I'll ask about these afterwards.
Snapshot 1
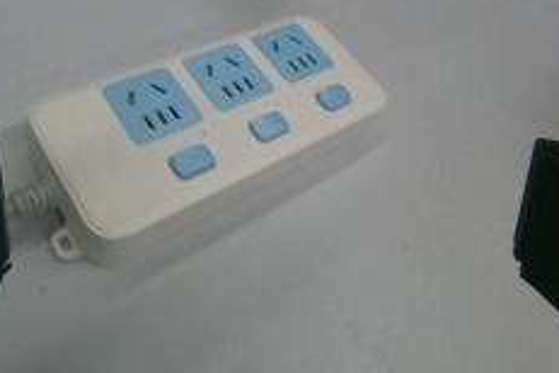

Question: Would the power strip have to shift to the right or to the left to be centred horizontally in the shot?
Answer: right

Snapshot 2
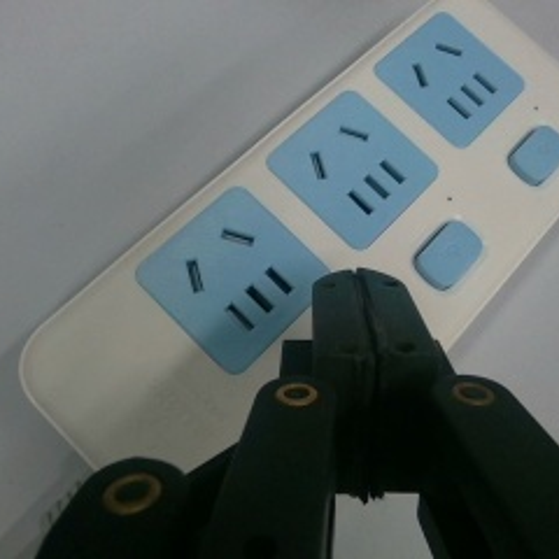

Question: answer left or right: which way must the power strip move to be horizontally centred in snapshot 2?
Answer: left

